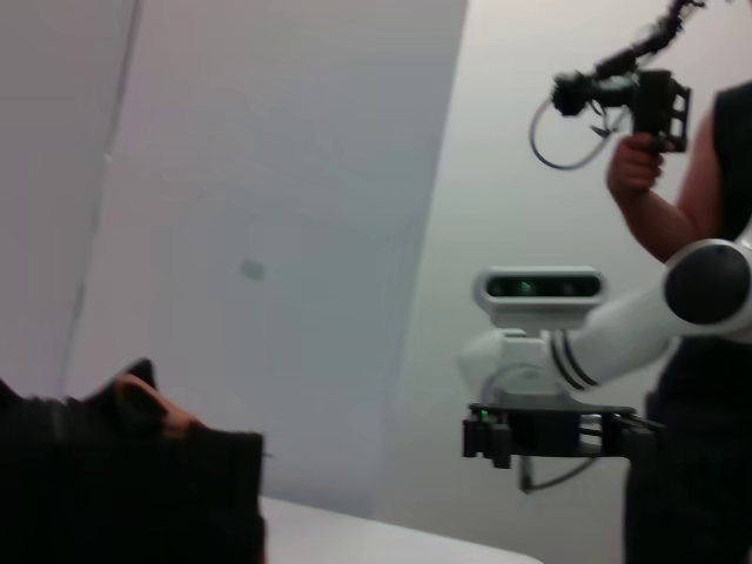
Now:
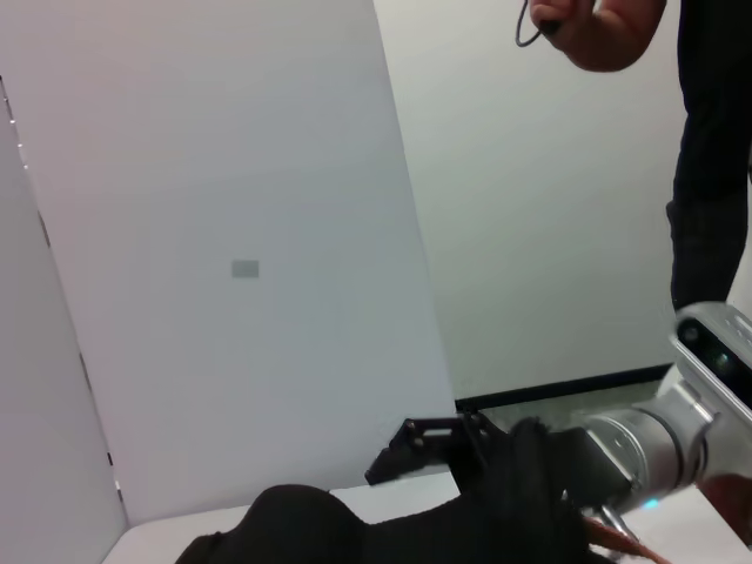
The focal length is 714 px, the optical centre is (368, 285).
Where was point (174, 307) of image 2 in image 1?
[179, 277]
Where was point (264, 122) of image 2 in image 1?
[320, 157]
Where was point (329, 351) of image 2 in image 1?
[293, 370]
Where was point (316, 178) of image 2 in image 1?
[344, 218]
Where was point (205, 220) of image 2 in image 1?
[237, 216]
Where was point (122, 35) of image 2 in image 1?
[238, 47]
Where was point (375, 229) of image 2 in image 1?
[375, 280]
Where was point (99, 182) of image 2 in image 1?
[166, 152]
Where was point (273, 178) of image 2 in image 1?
[308, 204]
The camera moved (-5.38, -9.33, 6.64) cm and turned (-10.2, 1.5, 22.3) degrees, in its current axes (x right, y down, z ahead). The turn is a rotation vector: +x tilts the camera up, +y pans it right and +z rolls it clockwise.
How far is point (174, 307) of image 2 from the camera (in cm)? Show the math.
Match in image 1: (179, 277)
Lens distortion: small
With the camera's turn undone = (179, 277) rotated by (10.2, -1.5, -22.3) degrees = (144, 229)
Disparity in y = 229 - 307 = -78 px
Pixels from centre = 229 - 285 = -56 px
Depth = (focal length * move down - pixels from centre * move ahead) / disparity = (714 * (-9.33) - (-56) * 6.64) / (-78) = (-6661.62 - (-371.84)) / (-78) = -6289.78 / (-78) = 80.6 cm
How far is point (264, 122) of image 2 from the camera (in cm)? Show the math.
Match in image 1: (320, 157)
Lens distortion: small
With the camera's turn undone = (320, 157) rotated by (10.2, -1.5, -22.3) degrees = (226, 56)
Disparity in y = 56 - 122 = -66 px
Pixels from centre = 56 - 285 = -229 px
Depth = (focal length * move down - pixels from centre * move ahead) / disparity = (714 * (-9.33) - (-229) * 6.64) / (-66) = (-6661.62 - (-1520.56)) / (-66) = -5141.06 / (-66) = 77.9 cm
